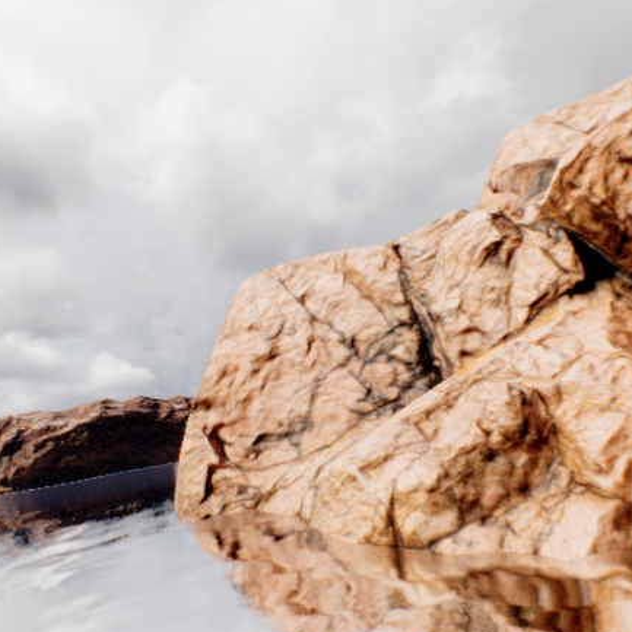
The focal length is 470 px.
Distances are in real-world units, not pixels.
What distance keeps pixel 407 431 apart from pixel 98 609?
841 inches

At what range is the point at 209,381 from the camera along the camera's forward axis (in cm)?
5471

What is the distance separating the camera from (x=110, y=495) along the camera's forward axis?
61118mm

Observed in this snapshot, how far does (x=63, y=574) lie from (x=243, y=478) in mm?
17901

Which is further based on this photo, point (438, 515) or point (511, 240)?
point (511, 240)

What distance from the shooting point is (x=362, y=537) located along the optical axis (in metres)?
27.2

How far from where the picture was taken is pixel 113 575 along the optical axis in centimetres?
2707

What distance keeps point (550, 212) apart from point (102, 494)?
212 ft

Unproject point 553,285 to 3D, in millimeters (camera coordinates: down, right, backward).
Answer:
(-1874, 17093, -36395)

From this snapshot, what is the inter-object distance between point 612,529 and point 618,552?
1.39 m

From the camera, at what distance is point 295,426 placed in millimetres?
50666

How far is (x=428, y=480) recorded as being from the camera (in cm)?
2673

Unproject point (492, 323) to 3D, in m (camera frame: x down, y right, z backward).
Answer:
(0.93, 13.93, -39.18)

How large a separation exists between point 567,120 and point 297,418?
162ft

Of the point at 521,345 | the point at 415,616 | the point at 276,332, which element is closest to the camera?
the point at 415,616

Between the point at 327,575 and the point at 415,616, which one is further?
the point at 327,575

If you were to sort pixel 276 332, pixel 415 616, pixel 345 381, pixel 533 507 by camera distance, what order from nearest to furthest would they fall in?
pixel 415 616, pixel 533 507, pixel 345 381, pixel 276 332

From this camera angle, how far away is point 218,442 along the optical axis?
4996 cm

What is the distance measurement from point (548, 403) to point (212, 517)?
28283 millimetres

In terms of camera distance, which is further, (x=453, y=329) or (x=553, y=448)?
(x=453, y=329)

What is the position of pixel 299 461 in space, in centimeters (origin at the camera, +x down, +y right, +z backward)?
(1566, -181, -4790)

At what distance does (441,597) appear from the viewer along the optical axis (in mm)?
18974

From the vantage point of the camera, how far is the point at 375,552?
25.4 metres
